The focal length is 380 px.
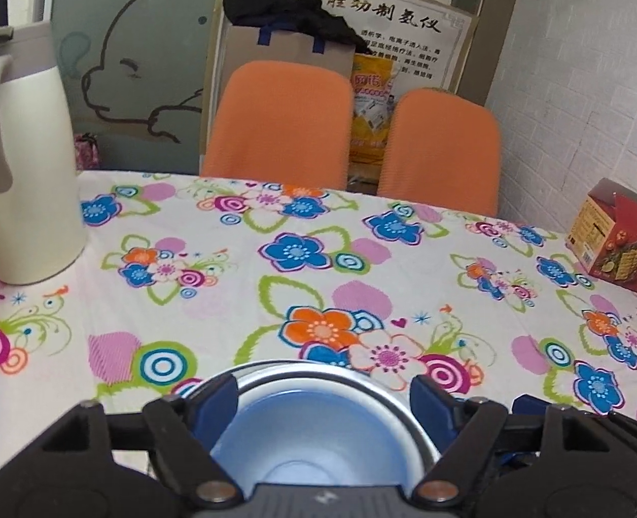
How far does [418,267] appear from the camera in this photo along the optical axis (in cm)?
46.6

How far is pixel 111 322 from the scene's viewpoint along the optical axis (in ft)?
1.005

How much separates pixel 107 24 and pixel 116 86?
289mm

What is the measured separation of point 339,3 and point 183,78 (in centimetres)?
67.0

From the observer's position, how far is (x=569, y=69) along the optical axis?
0.868 m

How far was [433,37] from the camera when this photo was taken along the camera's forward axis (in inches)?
48.86

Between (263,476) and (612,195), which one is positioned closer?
(263,476)

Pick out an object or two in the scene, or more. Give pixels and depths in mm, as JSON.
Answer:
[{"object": "floral tablecloth", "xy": [226, 307], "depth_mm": 352}, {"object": "blue bowl", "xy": [313, 439], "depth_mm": 212}]

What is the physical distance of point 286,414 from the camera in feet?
0.687

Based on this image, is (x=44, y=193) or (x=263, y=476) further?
(x=44, y=193)

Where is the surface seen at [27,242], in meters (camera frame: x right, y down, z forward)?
(-0.293, -0.023, 0.297)

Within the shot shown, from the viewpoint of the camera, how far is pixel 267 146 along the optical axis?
3.141ft

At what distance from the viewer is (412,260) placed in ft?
1.571

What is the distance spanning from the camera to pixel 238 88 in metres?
0.913

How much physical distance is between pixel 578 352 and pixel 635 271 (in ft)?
1.071

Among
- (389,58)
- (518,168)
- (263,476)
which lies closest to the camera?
(263,476)

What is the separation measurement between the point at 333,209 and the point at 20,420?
0.476 meters

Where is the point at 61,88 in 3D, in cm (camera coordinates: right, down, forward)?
(-25.6, -17.5, 28.4)
